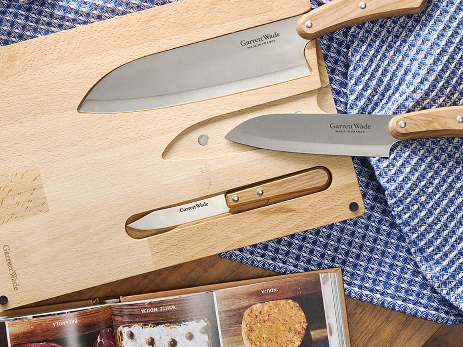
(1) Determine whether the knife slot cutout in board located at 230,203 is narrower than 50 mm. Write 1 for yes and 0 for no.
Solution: 1
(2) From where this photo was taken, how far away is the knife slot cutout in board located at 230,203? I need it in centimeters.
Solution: 64.1 cm
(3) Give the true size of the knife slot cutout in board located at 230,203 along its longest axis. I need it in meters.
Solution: 0.186 m
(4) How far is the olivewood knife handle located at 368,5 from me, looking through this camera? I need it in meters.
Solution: 0.634 m
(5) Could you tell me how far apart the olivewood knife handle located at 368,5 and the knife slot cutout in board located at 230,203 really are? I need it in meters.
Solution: 0.210 m
